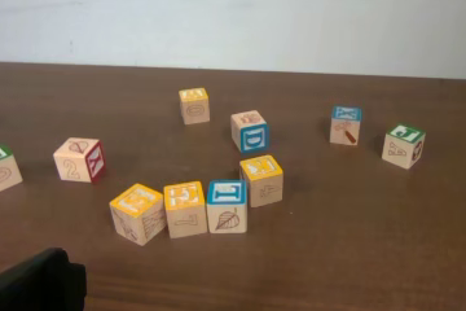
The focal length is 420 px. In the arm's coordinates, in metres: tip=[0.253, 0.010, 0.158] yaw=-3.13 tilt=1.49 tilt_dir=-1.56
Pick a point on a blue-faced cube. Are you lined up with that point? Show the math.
Blue-faced cube: pixel (249, 126)
Where the gripper would land, going straight down: below the picture
Error right in the picture ~ -0.032 m
Error up in the picture ~ 0.311 m
Picture right, in the arm's axes = (cos(yaw), sin(yaw)) = (cos(-3.13), sin(-3.13)) = (-1.000, -0.012)
Picture up, in the arm's axes = (-sin(yaw), cos(yaw)) = (0.012, -1.000)
Move = error right * picture right + error up * picture up = -0.032 * (-1.000, -0.012) + 0.311 * (0.012, -1.000) = (0.036, -0.311) m
New position = tip + move = (0.253, 0.010) + (0.036, -0.311) = (0.289, -0.301) m
Length of the move = sqrt(0.036**2 + (-0.311)**2) = 0.313 m
Lined up (within 0.02 m)? 0.313 >= 0.02, so no
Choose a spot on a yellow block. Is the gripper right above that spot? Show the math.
Yellow block: pixel (140, 198)
Where the gripper would land, going straight down: below the picture
Error right in the picture ~ -0.110 m
Error up in the picture ~ 0.193 m
Picture right, in the arm's axes = (cos(yaw), sin(yaw)) = (cos(-3.13), sin(-3.13)) = (-1.000, -0.012)
Picture up, in the arm's axes = (-sin(yaw), cos(yaw)) = (0.012, -1.000)
Move = error right * picture right + error up * picture up = -0.110 * (-1.000, -0.012) + 0.193 * (0.012, -1.000) = (0.112, -0.192) m
New position = tip + move = (0.253, 0.010) + (0.112, -0.192) = (0.365, -0.182) m
Length of the move = sqrt(0.112**2 + (-0.192)**2) = 0.222 m
Lined up (within 0.02 m)? 0.222 >= 0.02, so no
